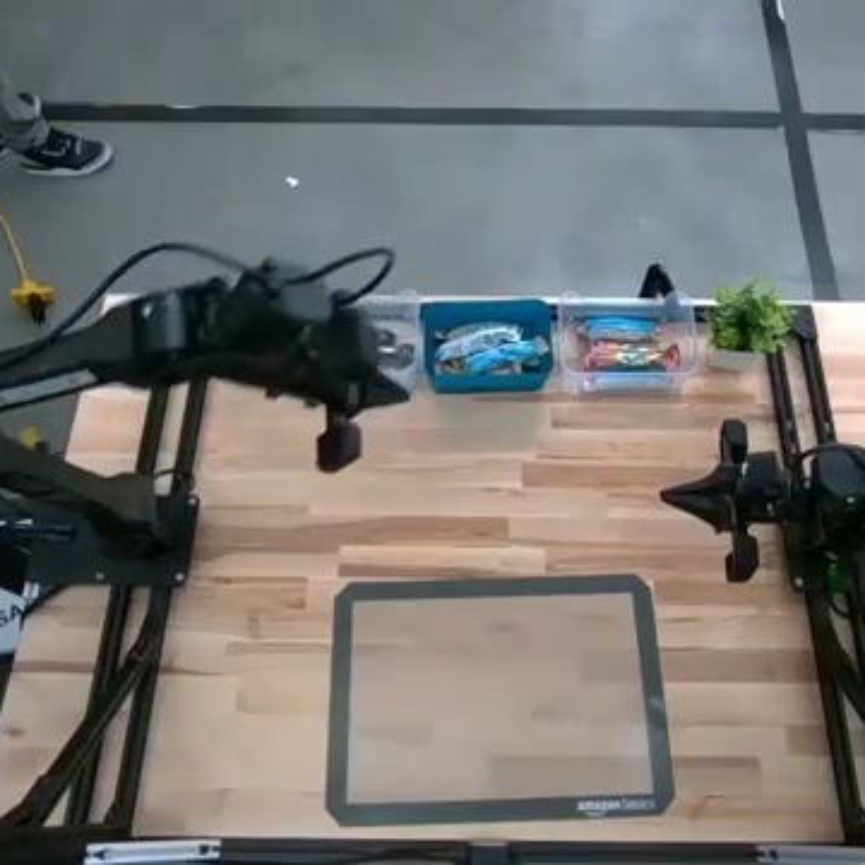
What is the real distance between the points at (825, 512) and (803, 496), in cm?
3.0
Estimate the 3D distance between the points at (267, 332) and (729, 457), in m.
0.569
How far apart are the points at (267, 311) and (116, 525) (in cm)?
43.2
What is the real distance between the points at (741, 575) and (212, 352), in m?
0.605
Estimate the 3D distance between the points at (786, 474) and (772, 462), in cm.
6.4
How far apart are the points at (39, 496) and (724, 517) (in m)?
0.743
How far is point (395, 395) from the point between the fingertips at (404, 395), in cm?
2.2
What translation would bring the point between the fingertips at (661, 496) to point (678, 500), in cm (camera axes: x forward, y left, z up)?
-1.4, -1.6, -0.4
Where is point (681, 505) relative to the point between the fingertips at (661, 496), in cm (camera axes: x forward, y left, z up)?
-0.6, -2.1, -1.1
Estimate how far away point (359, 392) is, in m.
0.735
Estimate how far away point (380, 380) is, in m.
0.770
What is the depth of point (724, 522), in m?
0.875
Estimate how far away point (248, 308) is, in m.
0.618
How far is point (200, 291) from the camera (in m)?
0.651
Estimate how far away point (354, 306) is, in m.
0.693
